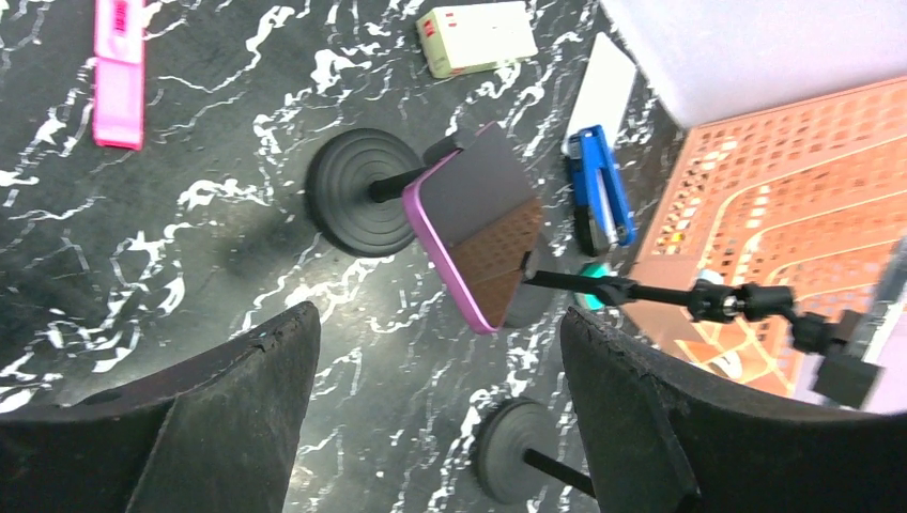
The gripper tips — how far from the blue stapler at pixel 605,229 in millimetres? Close to 446 millimeters.
